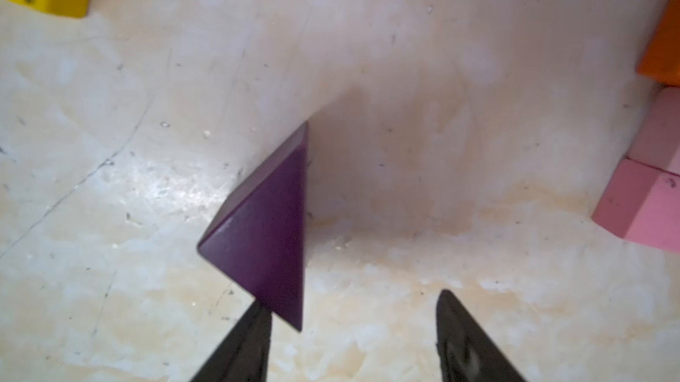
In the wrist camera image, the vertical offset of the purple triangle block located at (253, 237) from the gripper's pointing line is 3cm up.
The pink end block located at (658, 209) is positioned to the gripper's right.
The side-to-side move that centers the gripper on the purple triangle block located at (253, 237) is 3cm left.
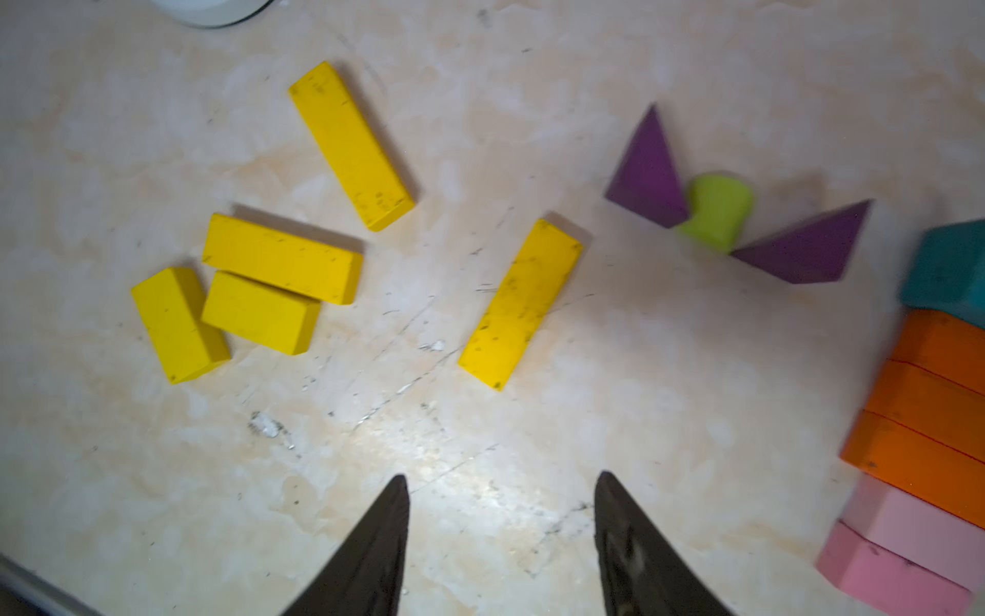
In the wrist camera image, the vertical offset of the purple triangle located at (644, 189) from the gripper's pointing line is 6cm up.
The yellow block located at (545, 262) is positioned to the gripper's right.
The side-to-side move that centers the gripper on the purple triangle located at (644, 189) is 8cm right.
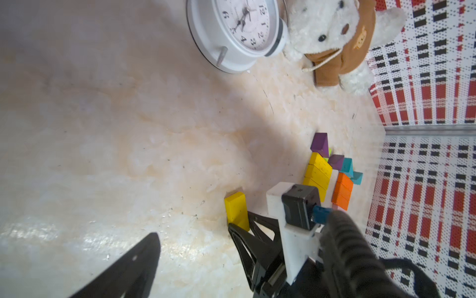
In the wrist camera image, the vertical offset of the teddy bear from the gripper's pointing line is 12cm up.
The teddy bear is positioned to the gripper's right.
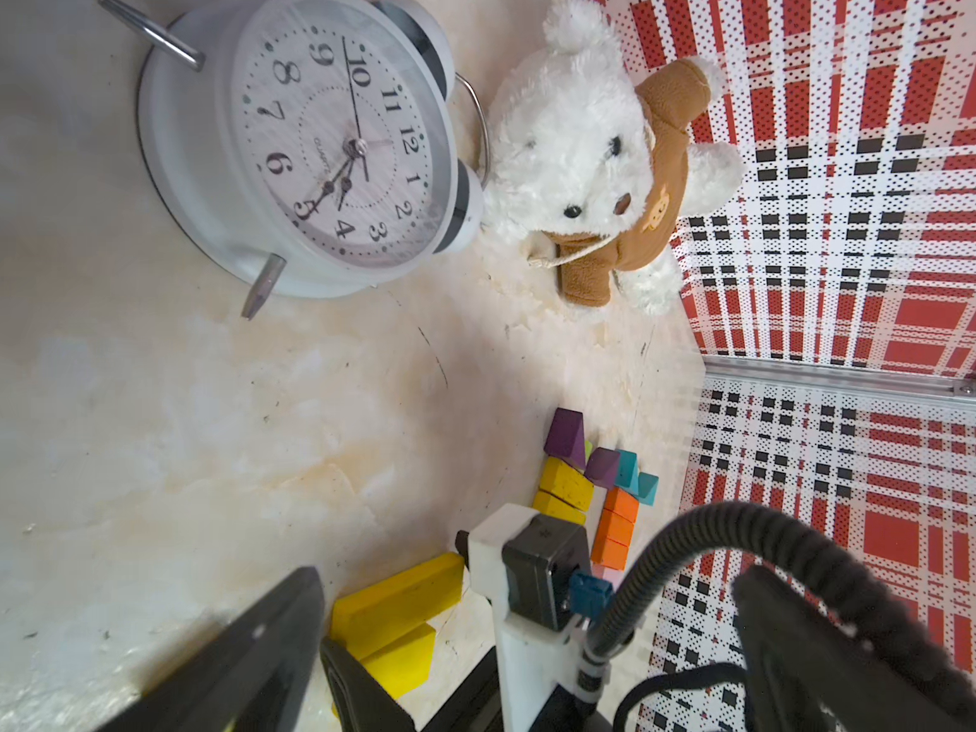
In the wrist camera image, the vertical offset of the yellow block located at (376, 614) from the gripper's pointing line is 14cm down.
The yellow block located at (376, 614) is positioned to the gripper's left.
